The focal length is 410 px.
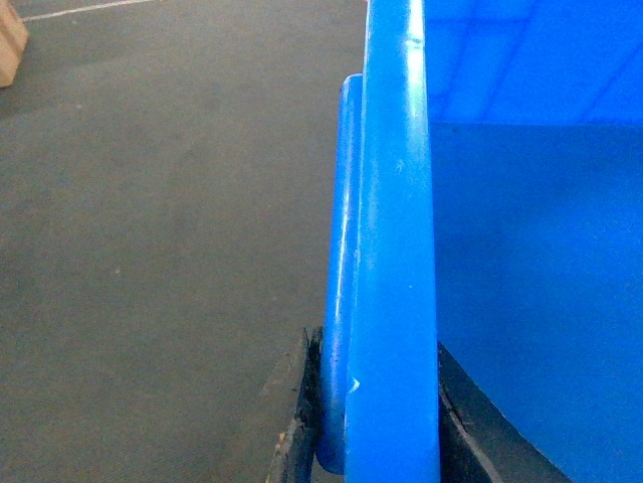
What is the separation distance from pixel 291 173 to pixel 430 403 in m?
0.488

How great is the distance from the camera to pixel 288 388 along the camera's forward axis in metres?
0.079

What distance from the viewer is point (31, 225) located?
512mm

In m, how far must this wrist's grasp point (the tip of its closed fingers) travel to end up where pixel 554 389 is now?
0.169

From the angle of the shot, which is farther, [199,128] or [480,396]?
[199,128]

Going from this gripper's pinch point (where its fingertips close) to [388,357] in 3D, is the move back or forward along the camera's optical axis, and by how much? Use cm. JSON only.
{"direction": "back", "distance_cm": 3.1}

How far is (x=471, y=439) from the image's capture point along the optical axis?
0.227 feet

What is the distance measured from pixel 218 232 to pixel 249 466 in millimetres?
435

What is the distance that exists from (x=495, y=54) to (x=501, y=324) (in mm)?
152

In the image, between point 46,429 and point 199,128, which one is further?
point 199,128

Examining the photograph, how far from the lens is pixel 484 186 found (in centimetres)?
26.5

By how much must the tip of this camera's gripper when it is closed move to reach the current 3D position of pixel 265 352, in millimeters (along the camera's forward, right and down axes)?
(275, -70, 71)

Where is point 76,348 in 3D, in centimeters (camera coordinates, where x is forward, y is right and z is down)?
(39.3, -24.9, 9.4)

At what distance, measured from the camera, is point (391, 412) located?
0.216 ft

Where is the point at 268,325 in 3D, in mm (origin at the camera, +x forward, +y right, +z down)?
(394, -61, 71)

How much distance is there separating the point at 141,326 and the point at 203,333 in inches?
2.62

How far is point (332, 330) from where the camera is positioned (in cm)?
8.0

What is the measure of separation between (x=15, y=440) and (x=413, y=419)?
0.412m

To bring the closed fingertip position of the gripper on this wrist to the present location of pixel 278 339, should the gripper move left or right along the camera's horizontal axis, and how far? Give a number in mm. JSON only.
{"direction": "left", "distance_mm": 59}

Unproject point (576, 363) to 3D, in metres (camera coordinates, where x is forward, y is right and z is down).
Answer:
(0.223, 0.134, 0.062)

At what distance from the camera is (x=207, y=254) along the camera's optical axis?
0.459 meters

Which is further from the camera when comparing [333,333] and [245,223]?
[245,223]

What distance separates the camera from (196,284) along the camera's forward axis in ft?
1.422

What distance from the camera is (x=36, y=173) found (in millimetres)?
581

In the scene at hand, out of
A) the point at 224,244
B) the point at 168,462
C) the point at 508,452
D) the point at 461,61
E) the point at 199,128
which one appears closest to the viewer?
the point at 508,452

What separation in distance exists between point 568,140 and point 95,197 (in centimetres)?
54.4

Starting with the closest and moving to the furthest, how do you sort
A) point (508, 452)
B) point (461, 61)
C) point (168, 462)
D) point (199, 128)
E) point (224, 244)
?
point (508, 452) < point (461, 61) < point (168, 462) < point (224, 244) < point (199, 128)
